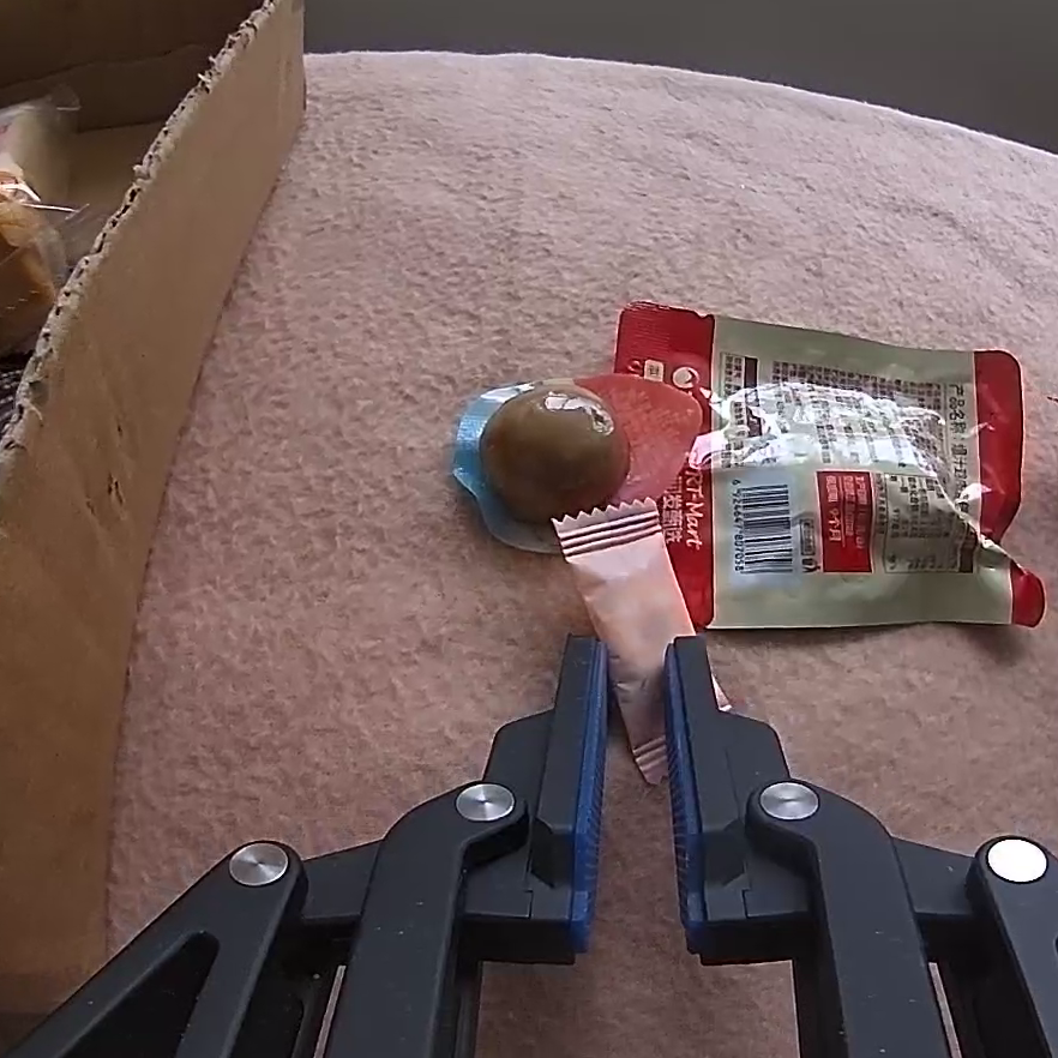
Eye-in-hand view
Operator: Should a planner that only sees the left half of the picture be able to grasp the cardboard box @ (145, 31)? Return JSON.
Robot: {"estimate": "yes"}
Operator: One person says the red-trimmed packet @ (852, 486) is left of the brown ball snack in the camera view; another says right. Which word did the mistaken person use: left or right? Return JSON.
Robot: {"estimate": "left"}
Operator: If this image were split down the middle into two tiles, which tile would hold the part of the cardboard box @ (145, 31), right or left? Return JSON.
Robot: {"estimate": "left"}
